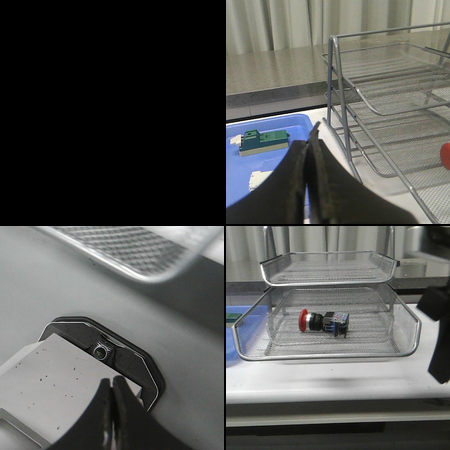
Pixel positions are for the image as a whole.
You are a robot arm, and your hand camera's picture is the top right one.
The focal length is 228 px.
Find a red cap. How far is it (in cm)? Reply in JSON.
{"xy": [448, 156], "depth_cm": 33.4}
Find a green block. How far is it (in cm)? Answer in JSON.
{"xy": [264, 141], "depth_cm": 55.4}
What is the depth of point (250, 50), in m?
1.26
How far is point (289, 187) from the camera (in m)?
0.07
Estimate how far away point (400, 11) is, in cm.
129.3
